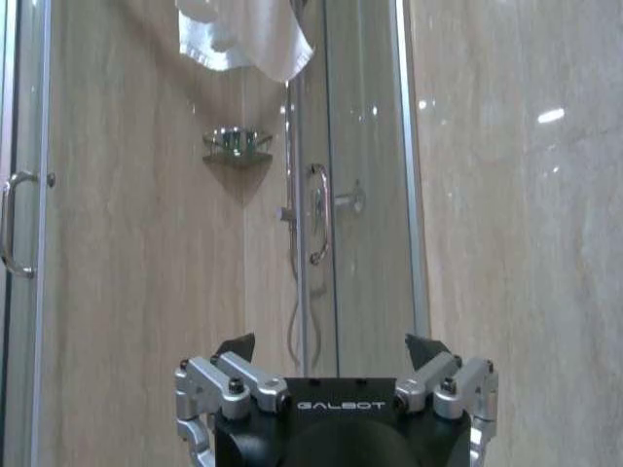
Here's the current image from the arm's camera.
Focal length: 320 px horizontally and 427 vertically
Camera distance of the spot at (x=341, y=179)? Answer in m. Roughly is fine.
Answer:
1.17 m.
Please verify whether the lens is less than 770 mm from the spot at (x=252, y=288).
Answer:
No.
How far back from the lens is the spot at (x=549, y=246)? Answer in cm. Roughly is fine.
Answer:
74 cm.
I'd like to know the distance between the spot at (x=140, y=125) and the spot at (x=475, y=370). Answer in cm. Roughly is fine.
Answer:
137 cm.
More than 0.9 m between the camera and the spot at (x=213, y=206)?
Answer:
Yes.
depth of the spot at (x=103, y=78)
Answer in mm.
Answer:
1147 mm.
